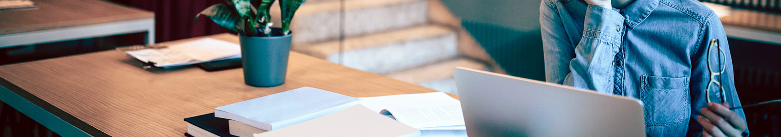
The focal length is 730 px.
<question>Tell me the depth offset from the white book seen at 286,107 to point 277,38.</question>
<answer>0.23 m</answer>
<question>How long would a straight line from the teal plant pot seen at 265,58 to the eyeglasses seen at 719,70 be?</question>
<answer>0.83 m</answer>
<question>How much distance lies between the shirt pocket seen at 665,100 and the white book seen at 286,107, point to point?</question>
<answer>0.75 m</answer>
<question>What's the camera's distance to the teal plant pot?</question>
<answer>1.44 m</answer>
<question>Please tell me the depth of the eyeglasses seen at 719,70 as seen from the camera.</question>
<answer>1.28 m</answer>
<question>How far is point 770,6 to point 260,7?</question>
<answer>1.10 m</answer>
